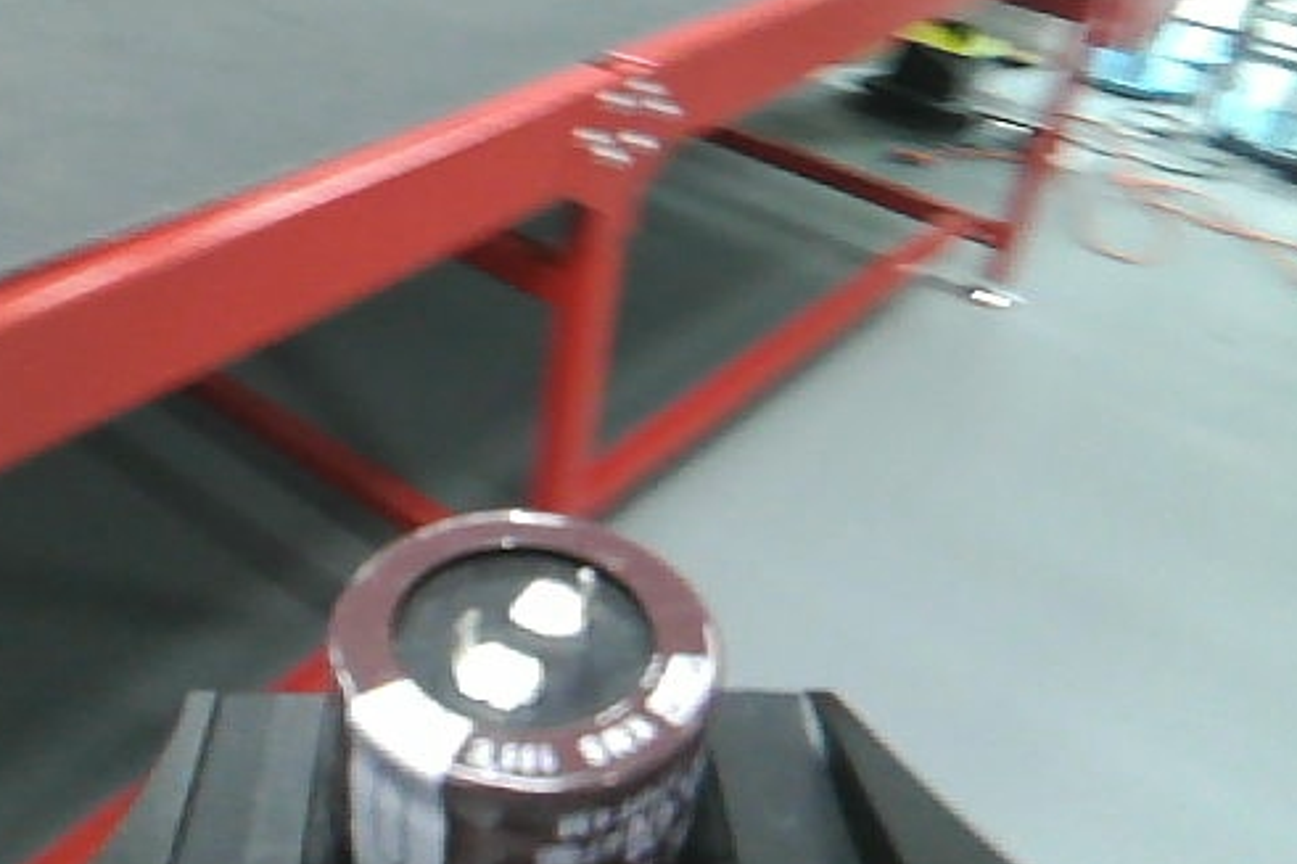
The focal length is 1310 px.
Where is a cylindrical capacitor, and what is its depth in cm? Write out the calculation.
Position in the image: (524, 661)
Edge pixels: (350, 813), (692, 792)
Size in pixels = sqrt((692 - 350)^2 + (813 - 792)^2) = 343 px
Physical size ≈ 2.8 cm
Depth = focal length * physical size / size in pixels = 1310 * 2.8 / 343 = 10.7 cm
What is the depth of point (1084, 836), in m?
1.400
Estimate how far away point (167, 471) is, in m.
1.802
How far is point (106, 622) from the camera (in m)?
1.571
